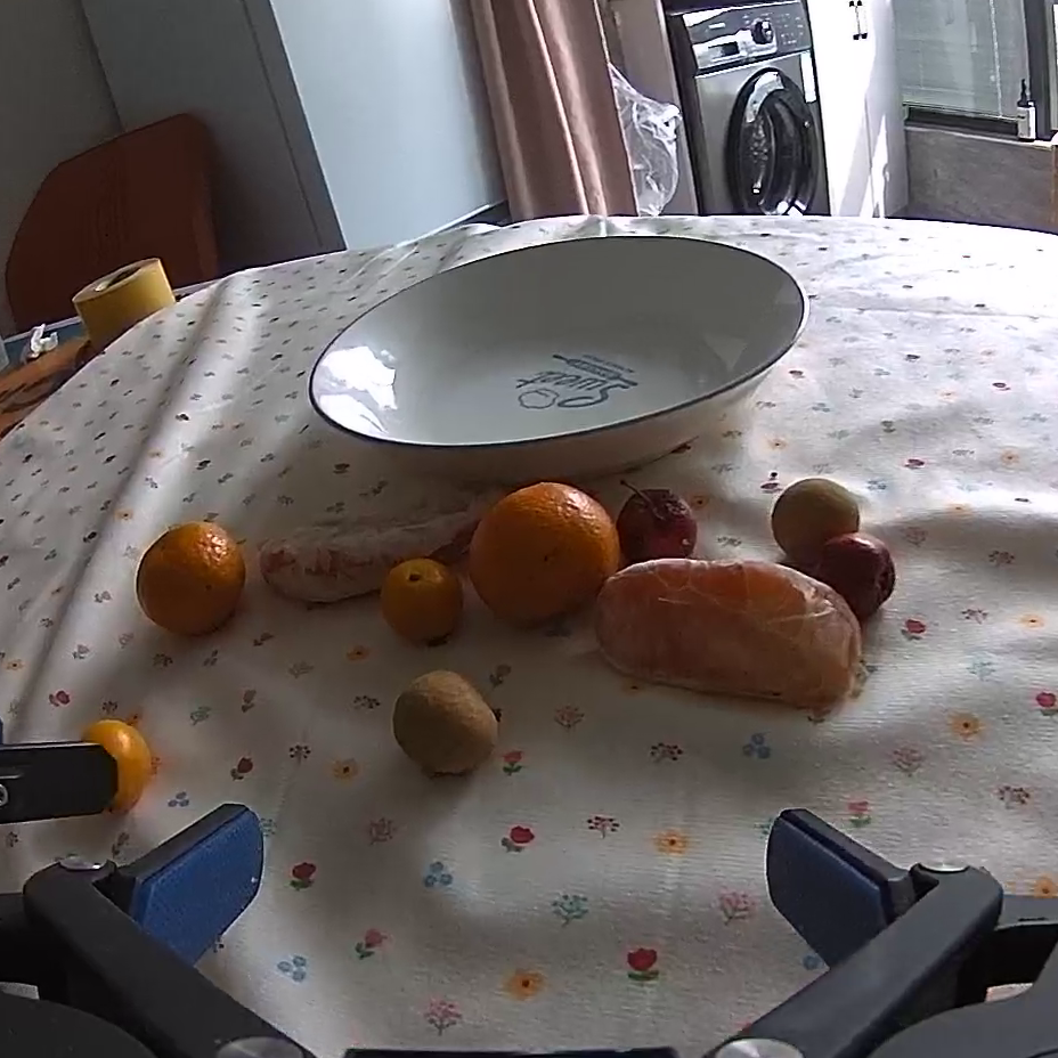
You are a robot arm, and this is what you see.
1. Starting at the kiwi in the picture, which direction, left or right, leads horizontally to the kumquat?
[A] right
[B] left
B
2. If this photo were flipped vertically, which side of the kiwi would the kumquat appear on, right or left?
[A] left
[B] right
A
